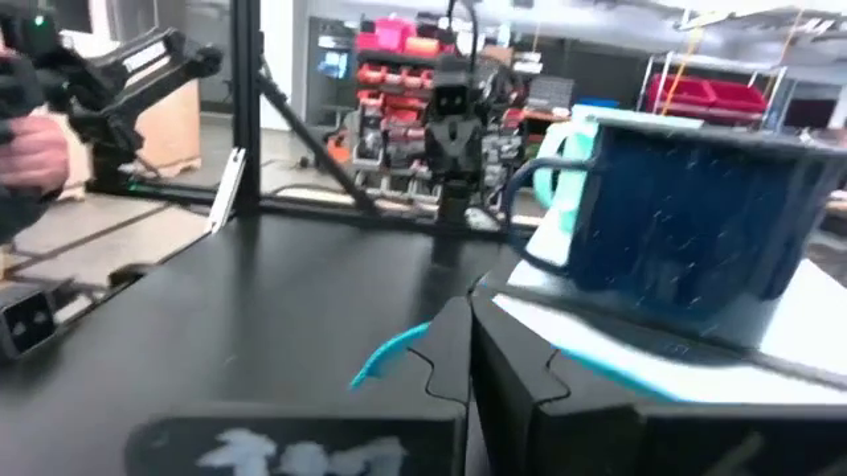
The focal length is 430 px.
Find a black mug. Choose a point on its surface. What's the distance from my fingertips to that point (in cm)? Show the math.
Where the fingertips would meet: pixel (465, 312), depth ≈ 10.9 cm
Black mug: pixel (704, 198), depth ≈ 15.2 cm
Ahead = object depth - fingertip depth = 15.2 - 10.9 = 4.3 cm
Right of the fingertips ≈ 9.0 cm
Down from the fingertips ≈ -3.3 cm
Total distance = √(ahead² + right² + down²) = √(4.3² + 9.0² + (-3.3)²) = 10.5 cm
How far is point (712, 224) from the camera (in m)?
0.153
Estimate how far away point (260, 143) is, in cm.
71.9
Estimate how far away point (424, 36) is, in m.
2.359
